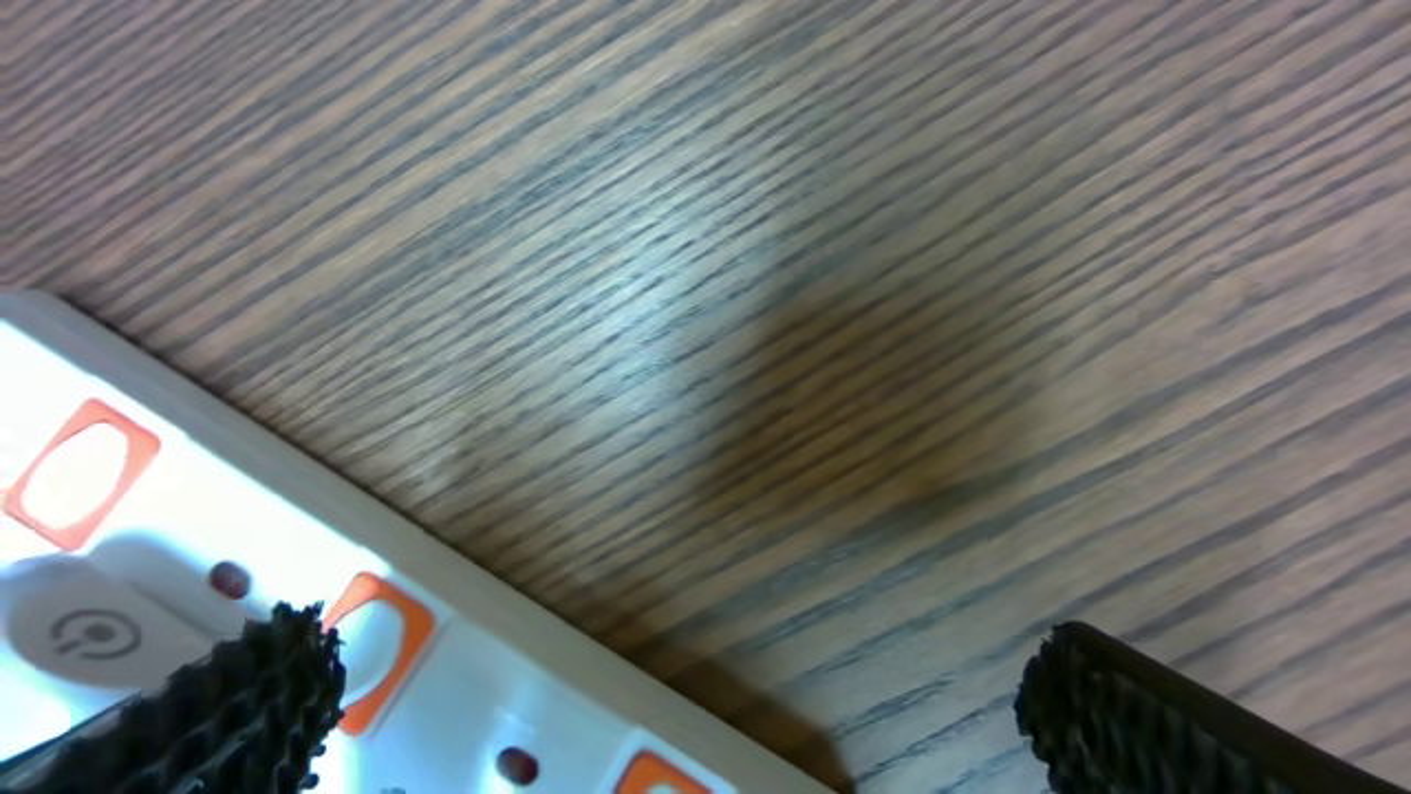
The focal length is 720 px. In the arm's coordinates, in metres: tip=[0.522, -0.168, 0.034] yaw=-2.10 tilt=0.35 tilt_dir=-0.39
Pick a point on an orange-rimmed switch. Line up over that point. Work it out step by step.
Orange-rimmed switch: at (76, 481)
Going straight down, the gripper lands at: (708, 569)
Error right in the image ~ -0.101 m
Error up in the image ~ 0.018 m
Image right, in the arm's axes = (cos(yaw), sin(yaw)) = (cos(-2.10), sin(-2.10)) = (-0.505, -0.863)
Image up, in the arm's axes = (-sin(yaw), cos(yaw)) = (0.863, -0.505)
Move = error right * image right + error up * image up = -0.101 * (-0.505, -0.863) + 0.018 * (0.863, -0.505) = (0.067, 0.078) m
Goal = tip + move = (0.522, -0.168) + (0.067, 0.078) = (0.589, -0.090) m
Length of the move = sqrt(0.067**2 + 0.078**2) = 0.103 m
Lined up before moving (within 0.02 m)? 0.103 >= 0.02, so no
